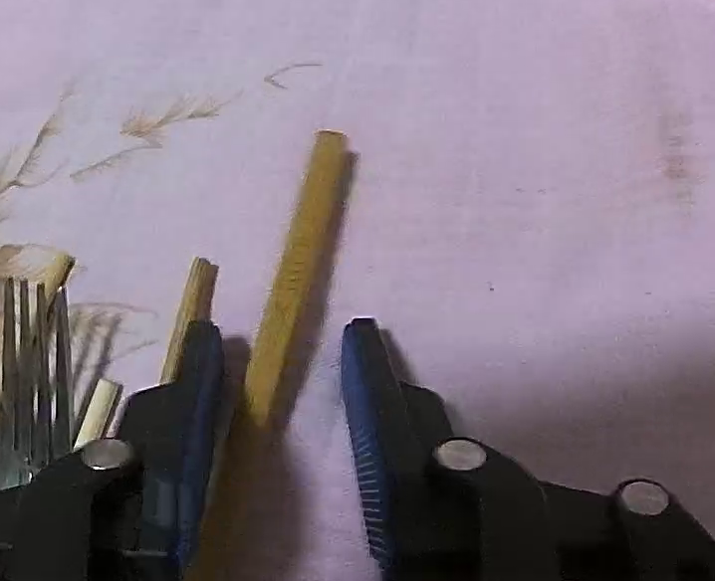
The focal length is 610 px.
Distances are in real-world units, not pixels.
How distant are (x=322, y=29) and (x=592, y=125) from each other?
0.258 ft

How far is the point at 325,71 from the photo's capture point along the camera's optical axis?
15.2 cm

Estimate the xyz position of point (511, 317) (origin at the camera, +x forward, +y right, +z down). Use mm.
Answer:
(118, 30, 6)

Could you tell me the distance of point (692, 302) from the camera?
10.8 centimetres

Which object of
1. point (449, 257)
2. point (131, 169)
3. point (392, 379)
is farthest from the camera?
point (131, 169)

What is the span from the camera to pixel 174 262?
142mm

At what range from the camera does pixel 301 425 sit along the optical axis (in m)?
0.121

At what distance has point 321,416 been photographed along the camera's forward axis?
0.121 metres

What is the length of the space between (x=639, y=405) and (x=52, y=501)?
0.098 metres

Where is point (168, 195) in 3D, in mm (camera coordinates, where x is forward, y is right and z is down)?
(150, -48, -24)

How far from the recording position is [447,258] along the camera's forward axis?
127 mm

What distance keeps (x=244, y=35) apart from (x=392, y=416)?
0.121m

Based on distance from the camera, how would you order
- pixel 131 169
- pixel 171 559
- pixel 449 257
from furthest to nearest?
pixel 131 169 → pixel 449 257 → pixel 171 559

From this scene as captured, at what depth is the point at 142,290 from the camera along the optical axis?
14.1 centimetres

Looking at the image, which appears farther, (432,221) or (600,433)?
(432,221)

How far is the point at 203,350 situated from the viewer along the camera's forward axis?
0.110 meters

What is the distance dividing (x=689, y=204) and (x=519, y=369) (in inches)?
1.96

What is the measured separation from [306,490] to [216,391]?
2.9cm

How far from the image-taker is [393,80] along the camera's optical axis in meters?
0.146

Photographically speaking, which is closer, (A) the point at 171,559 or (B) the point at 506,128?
(A) the point at 171,559

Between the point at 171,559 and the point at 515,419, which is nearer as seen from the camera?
the point at 171,559

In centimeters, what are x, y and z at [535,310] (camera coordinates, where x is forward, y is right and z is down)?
(11.7, 3.5, 0.5)

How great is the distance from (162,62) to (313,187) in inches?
2.85
